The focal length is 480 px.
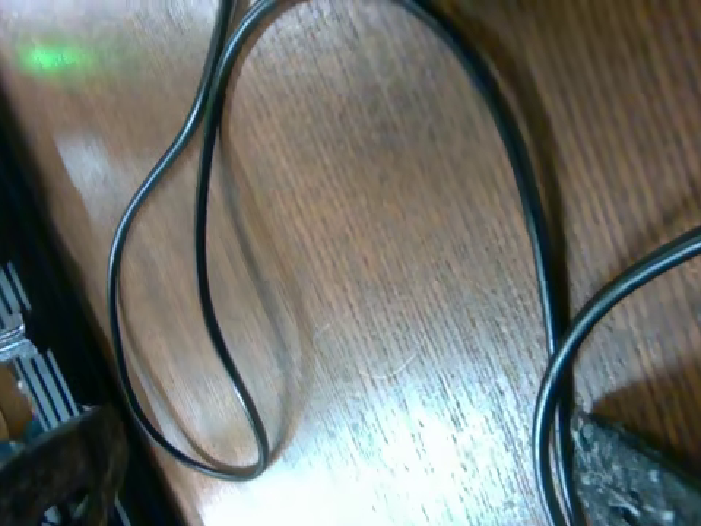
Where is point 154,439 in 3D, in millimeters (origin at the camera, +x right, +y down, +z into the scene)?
(-86, 78, 209)

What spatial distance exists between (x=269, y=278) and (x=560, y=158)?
0.087m

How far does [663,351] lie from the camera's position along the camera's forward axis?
8.4cm

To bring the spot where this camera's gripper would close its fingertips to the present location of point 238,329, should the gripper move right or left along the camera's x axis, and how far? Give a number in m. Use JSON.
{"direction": "left", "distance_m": 0.038}

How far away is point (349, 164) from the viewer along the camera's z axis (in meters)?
0.113

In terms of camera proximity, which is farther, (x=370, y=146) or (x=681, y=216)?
(x=370, y=146)

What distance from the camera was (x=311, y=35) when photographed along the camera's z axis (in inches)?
4.30

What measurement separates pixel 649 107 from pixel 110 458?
113 mm

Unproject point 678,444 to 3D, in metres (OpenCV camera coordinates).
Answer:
(0.061, 0.034, 0.087)

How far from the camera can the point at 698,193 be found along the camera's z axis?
2.94 inches

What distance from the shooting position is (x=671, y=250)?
3.06 inches

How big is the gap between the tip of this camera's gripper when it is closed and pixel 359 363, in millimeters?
35

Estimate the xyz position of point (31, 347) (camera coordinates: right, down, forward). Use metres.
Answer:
(-0.143, 0.038, 0.212)

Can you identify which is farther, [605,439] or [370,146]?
[370,146]

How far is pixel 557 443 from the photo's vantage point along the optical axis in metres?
0.100

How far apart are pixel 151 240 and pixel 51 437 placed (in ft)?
0.349

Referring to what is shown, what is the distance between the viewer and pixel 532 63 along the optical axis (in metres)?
0.084

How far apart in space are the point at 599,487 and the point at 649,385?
0.069 feet

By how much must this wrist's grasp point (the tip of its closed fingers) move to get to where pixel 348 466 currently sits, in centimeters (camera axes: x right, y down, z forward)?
(-0.1, 2.7, 4.8)

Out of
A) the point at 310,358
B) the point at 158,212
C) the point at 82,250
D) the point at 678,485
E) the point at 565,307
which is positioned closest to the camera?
the point at 678,485

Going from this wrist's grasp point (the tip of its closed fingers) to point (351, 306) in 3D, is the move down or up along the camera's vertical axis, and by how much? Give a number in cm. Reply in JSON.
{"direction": "up", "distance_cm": 2.3}

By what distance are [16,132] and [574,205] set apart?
236 mm

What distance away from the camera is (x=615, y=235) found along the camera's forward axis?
0.083 meters

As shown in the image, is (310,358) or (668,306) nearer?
(668,306)

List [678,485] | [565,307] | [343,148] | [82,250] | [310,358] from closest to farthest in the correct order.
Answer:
[678,485], [565,307], [343,148], [310,358], [82,250]

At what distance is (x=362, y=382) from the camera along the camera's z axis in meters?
0.130

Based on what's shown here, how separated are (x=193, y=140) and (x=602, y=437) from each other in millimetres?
130
